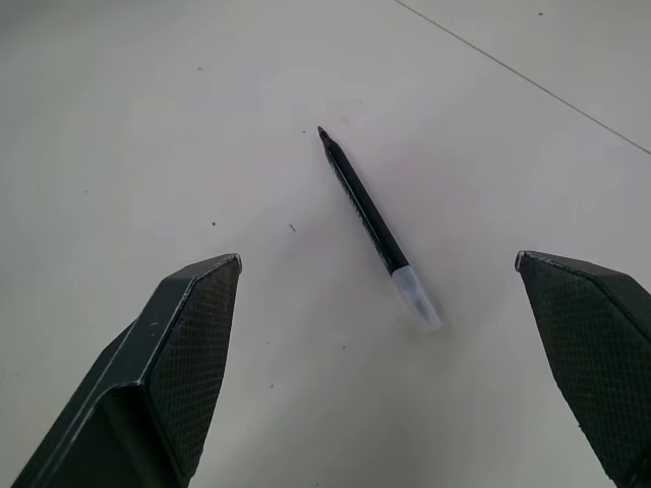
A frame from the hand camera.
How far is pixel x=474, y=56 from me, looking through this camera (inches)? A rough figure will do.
10 inches, roughly.
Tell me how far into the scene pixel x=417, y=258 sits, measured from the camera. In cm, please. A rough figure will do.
18 centimetres or so.
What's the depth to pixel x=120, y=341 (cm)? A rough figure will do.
Looks like 6 centimetres.
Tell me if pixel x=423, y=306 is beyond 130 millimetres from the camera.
Yes
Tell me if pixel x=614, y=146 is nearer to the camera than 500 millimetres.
Yes
